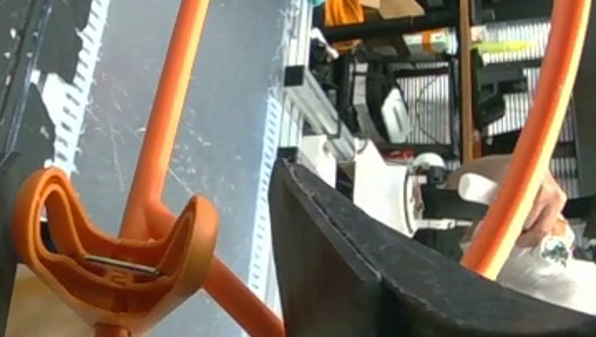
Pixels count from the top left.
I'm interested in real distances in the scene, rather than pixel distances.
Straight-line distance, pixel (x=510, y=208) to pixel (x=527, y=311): 9.1 cm.
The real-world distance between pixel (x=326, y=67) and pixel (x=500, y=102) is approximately 92.4 cm.
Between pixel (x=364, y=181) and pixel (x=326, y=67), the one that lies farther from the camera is pixel (x=326, y=67).
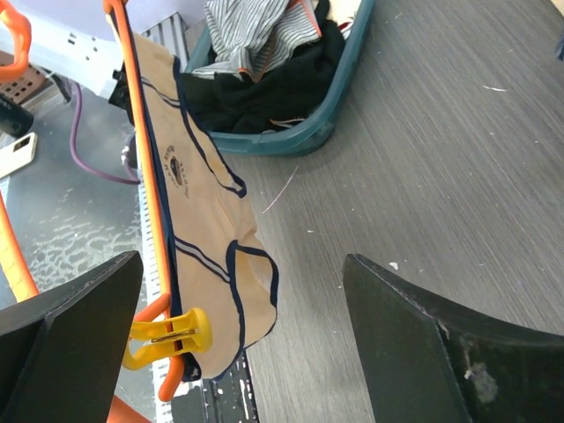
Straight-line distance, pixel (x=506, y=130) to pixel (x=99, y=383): 47.3 cm.
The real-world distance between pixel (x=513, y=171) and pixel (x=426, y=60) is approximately 19.0 cm.
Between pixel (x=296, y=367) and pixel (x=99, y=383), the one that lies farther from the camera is pixel (x=296, y=367).
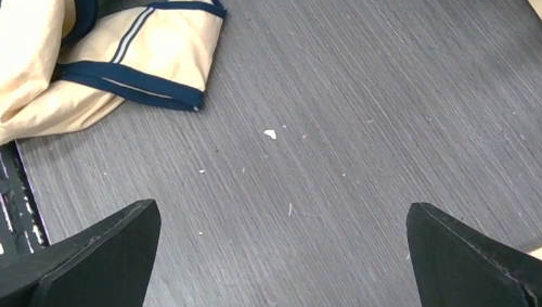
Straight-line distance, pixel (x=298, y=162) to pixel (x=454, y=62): 16.3 cm.
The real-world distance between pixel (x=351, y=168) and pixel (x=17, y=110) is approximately 26.1 cm.
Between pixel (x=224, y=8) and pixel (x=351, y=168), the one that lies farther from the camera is pixel (x=224, y=8).
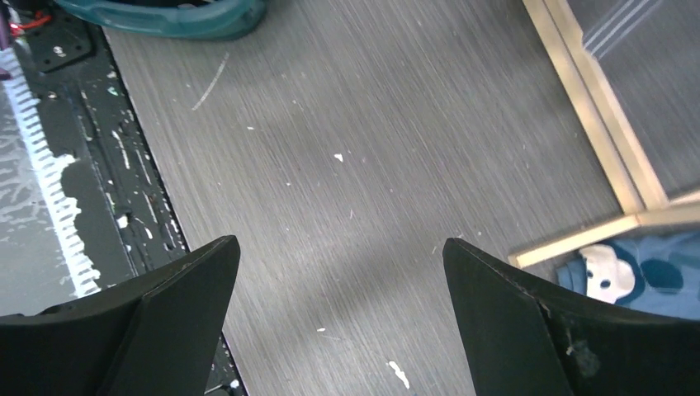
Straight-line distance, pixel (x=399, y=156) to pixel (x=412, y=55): 12.0 cm.
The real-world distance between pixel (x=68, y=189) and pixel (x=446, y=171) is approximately 42.4 cm.
